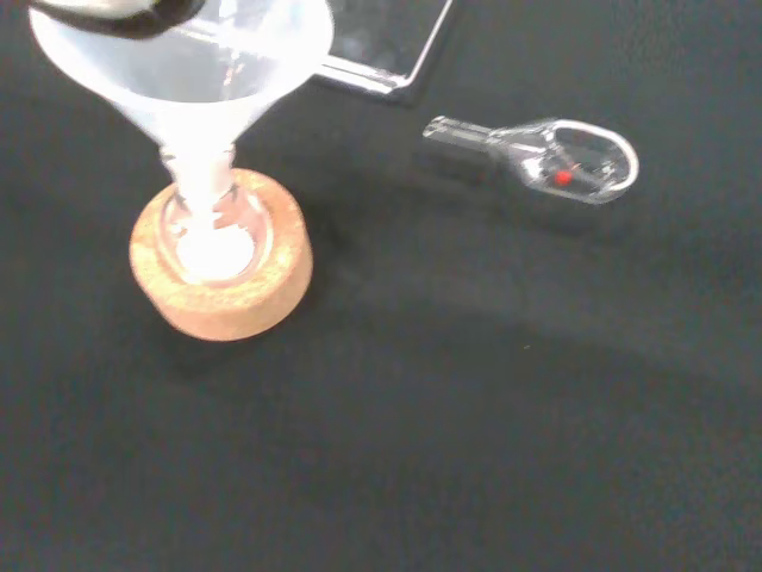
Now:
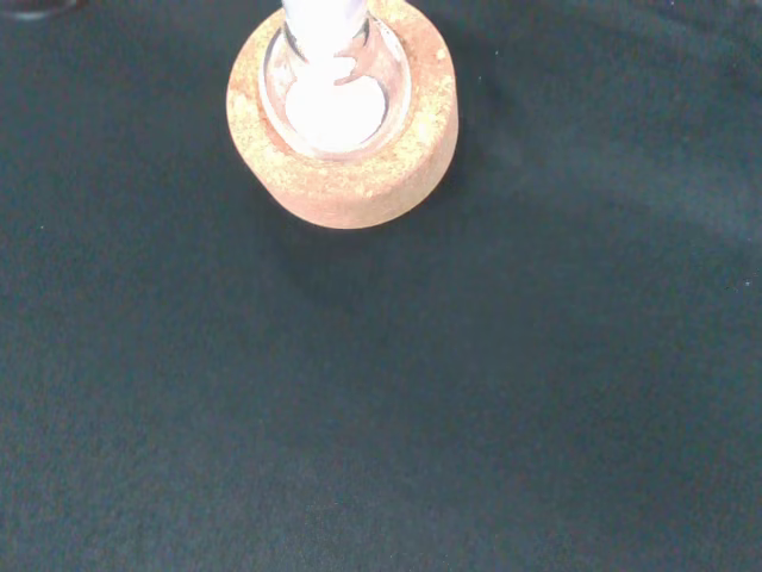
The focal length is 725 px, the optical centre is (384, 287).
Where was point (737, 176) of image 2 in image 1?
[508, 278]
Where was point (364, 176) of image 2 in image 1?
[241, 294]
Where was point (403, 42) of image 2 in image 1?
[263, 201]
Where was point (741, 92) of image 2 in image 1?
[504, 223]
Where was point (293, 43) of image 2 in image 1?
[181, 202]
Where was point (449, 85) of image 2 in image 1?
[299, 227]
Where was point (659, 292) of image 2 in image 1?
[466, 361]
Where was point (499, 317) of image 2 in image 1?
[353, 393]
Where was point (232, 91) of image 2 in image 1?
[134, 243]
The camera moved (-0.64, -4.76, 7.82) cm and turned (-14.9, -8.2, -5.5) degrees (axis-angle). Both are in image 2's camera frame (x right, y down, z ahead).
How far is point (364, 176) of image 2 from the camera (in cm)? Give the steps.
Same point in image 1: (241, 294)
Lens distortion: small
With the camera's turn undone = (241, 294) rotated by (14.9, 8.2, 5.5) degrees = (353, 94)
Parallax in y = 94 - 176 = -82 px
Pixels from centre = 94 - 287 = -193 px
Depth = (focal length * move down - pixels from centre * move ahead) / parallax = (725 * (-4.76) - (-193) * 7.82) / (-82) = (-3451 - (-1509.26)) / (-82) = -1941.74 / (-82) = 23.7 cm
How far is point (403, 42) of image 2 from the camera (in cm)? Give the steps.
Same point in image 1: (263, 201)
Lens distortion: small
With the camera's turn undone = (263, 201) rotated by (14.9, 8.2, 5.5) degrees = (382, -6)
Parallax in y = -6 - 42 = -48 px
Pixels from centre = -6 - 287 = -293 px
Depth = (focal length * move down - pixels from centre * move ahead) / parallax = (725 * (-4.76) - (-293) * 7.82) / (-48) = (-3451 - (-2291.26)) / (-48) = -1159.74 / (-48) = 24.2 cm
